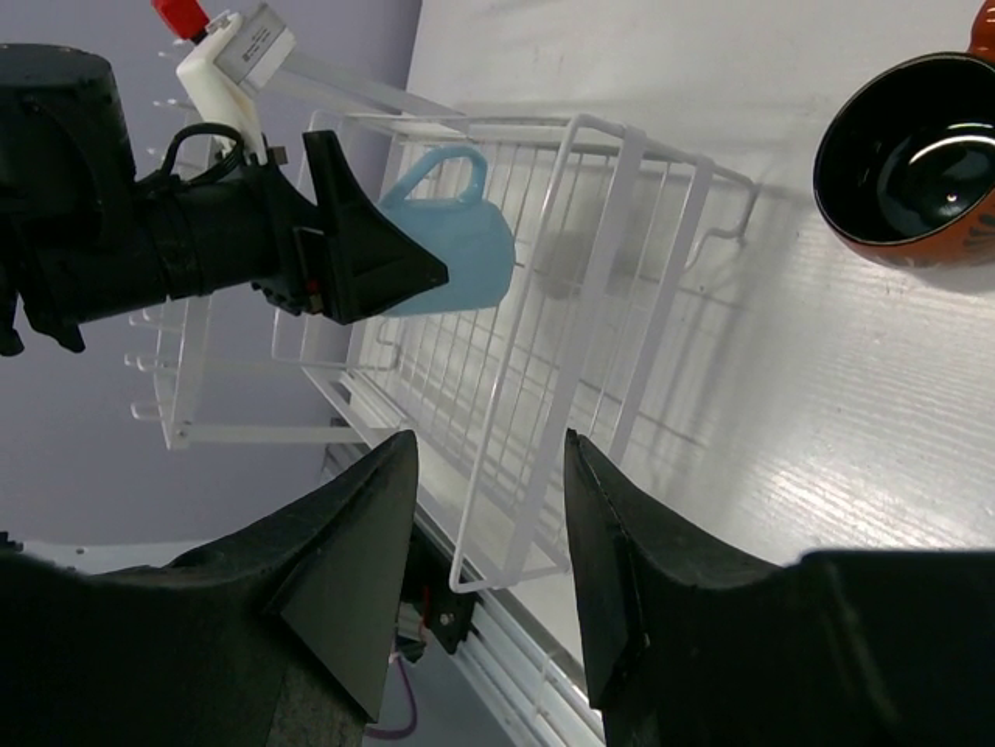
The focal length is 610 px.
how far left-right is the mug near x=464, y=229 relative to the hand 27 mm left.
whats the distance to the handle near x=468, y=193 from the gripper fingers Around 303 mm.
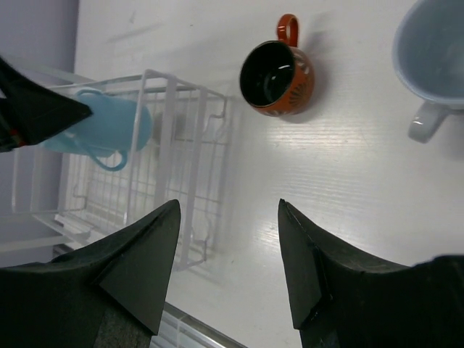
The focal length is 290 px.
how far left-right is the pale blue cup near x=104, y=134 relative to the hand 186 mm left.
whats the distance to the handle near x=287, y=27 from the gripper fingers Around 239 mm.
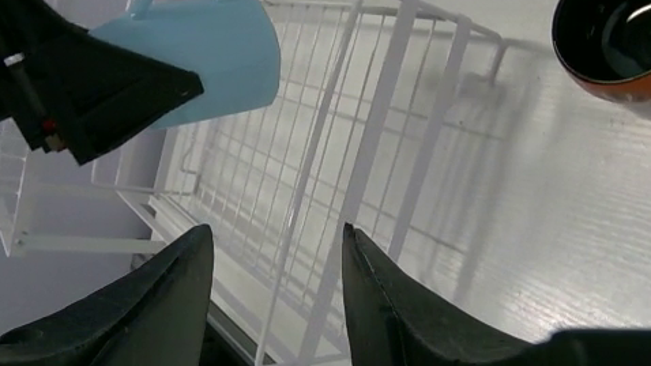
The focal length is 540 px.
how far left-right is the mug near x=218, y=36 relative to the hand 42 mm left.
